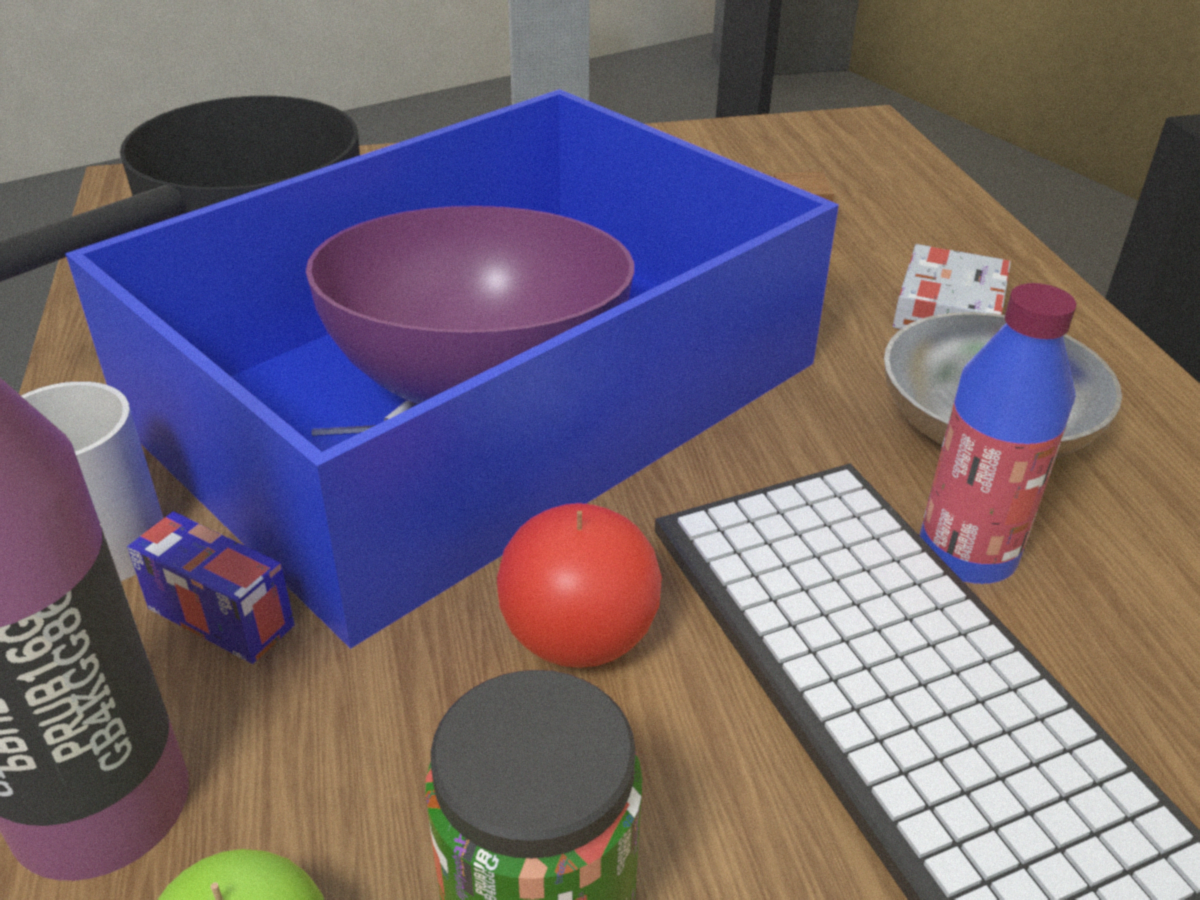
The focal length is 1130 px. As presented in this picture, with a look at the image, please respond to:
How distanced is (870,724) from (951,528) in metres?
0.134

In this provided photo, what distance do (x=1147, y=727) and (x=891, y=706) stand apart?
128mm

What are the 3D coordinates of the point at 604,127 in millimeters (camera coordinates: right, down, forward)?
(3, -235, 821)

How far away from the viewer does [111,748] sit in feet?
1.439

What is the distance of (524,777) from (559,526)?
0.163 meters

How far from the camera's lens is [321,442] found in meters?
0.698

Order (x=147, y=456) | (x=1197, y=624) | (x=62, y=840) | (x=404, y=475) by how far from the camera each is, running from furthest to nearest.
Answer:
(x=147, y=456), (x=1197, y=624), (x=404, y=475), (x=62, y=840)

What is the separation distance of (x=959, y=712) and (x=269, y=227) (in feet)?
1.646

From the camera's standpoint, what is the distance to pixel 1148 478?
2.253 feet

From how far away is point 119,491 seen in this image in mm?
580

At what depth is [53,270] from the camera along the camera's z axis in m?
2.697

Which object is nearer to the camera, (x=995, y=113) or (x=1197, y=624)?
(x=1197, y=624)

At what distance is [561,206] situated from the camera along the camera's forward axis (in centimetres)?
89.8

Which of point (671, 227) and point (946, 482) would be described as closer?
point (946, 482)

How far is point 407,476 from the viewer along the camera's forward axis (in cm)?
54.1

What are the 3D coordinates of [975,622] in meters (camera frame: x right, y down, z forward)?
(0.190, 0.087, 0.568)

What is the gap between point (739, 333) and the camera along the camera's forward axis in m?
0.693
